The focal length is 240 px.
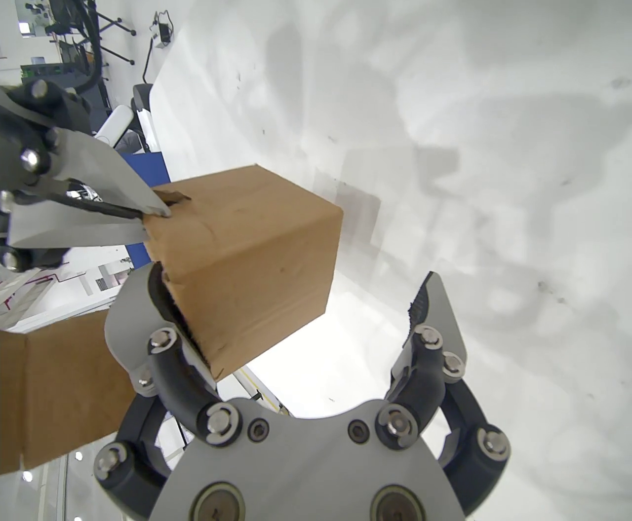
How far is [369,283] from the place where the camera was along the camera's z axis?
0.176 meters

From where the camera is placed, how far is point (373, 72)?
119 millimetres

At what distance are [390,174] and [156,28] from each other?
9.337 feet

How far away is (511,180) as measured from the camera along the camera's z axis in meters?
0.093

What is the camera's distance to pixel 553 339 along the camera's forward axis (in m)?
0.099

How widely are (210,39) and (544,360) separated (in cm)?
35.9

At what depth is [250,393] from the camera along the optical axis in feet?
11.890

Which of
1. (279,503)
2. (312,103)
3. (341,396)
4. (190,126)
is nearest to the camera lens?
(279,503)

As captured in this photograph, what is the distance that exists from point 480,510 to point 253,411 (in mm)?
239

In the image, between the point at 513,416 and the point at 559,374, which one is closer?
the point at 559,374

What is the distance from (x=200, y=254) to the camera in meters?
0.086

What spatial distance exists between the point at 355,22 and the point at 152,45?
3.019m

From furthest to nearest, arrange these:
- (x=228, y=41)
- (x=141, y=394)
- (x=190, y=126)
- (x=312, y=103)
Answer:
1. (x=190, y=126)
2. (x=228, y=41)
3. (x=312, y=103)
4. (x=141, y=394)

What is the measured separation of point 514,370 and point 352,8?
0.683ft

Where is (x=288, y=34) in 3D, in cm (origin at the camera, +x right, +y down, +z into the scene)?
(-1.3, -15.6, 15.0)

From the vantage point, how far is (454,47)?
0.090 m

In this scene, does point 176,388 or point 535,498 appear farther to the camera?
point 535,498

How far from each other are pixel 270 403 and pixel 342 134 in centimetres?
372.3

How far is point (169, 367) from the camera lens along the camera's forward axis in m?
0.068

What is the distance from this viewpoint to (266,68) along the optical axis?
17.7 centimetres

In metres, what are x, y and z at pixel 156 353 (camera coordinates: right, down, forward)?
(-0.047, 0.027, 0.071)

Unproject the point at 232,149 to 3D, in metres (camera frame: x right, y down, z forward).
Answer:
(-0.084, -0.130, 0.259)

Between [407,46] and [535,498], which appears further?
[535,498]
